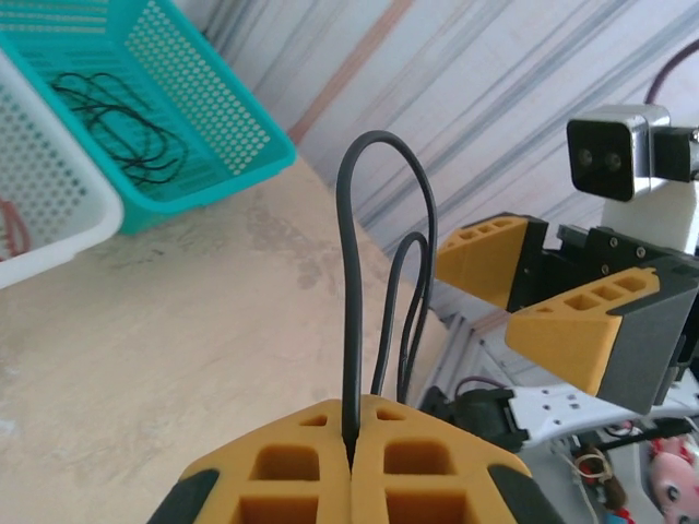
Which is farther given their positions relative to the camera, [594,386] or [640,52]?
[640,52]

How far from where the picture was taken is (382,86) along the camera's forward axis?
0.732m

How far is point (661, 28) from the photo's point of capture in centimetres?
54.7

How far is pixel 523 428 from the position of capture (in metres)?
0.474

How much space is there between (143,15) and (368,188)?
44.9cm

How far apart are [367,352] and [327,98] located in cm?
46.8

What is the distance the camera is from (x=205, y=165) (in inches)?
23.71

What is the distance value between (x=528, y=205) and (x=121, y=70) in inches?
25.74

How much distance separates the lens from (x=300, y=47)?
0.768m

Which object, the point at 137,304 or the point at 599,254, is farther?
the point at 137,304

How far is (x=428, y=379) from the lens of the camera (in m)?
0.676

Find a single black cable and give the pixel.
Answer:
(350, 273)

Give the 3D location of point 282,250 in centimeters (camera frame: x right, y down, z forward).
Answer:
(-9.1, -1.3, 61.7)

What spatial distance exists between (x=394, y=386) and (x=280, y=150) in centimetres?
37.1

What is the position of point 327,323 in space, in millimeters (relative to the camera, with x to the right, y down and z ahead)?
(-25, 90, 598)

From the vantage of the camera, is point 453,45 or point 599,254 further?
point 453,45

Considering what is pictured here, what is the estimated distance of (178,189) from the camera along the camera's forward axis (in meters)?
0.549

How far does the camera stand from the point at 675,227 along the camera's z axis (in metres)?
0.205
